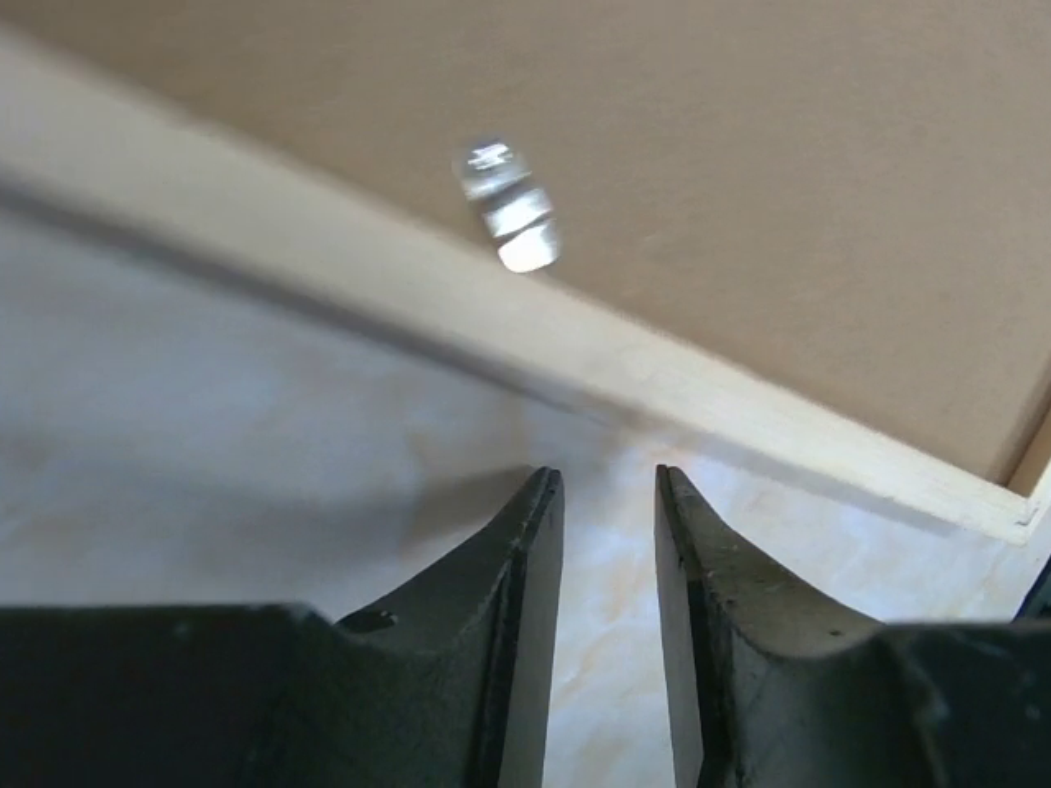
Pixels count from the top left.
(1) For my lab report, what is the width of the small metal clip at 511,201? No need to be exact.
Solution: About 1 centimeter.
(2) Tell which is farther away: the brown backing board or the small metal clip at 511,201.
Solution: The brown backing board.
